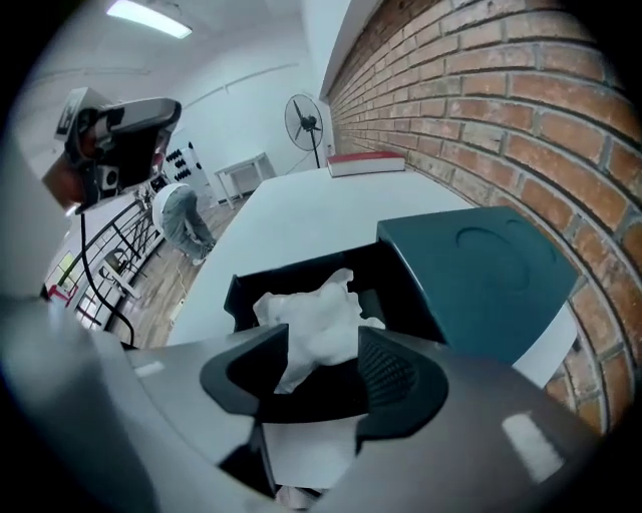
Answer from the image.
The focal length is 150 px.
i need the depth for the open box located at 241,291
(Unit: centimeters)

14.7

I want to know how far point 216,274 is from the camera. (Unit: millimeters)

227

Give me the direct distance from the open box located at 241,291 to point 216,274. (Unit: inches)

4.9

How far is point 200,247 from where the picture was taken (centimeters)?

138.2

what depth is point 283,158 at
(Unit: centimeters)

242.3

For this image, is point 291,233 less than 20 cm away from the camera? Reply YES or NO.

NO.

